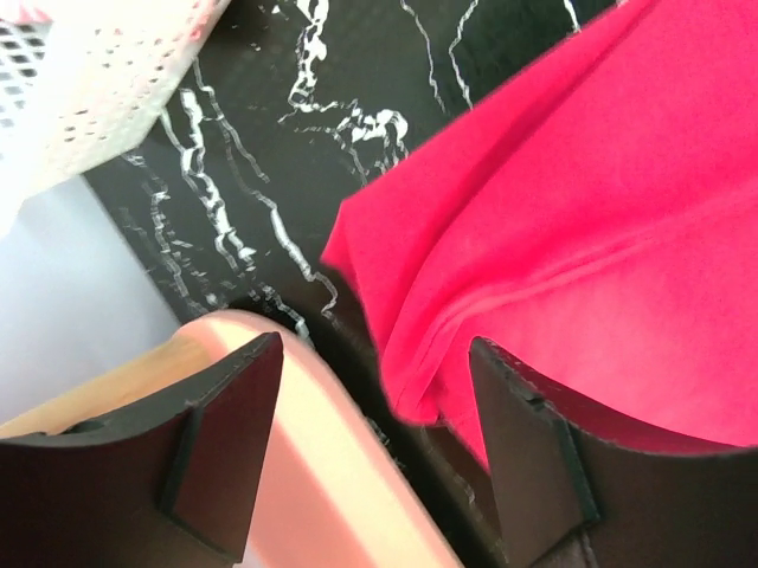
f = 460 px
The red cloth at pixel (575, 225) sits toward which compass direction, east or west, if this photo was taken with the camera level and looking south? Answer in JSON.
Answer: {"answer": "west"}
Would you need to add to the red cloth at pixel (575, 225)'s x-coordinate to reach the centre's x? Answer in JSON.
Answer: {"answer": "no"}
